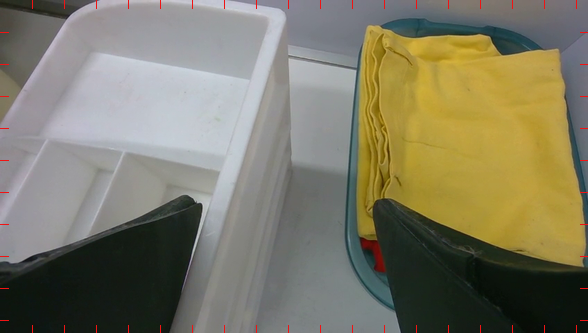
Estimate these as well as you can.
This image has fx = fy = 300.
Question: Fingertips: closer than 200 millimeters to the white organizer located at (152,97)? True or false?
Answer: true

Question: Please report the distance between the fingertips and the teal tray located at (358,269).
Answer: The teal tray located at (358,269) is 180 millimeters away.

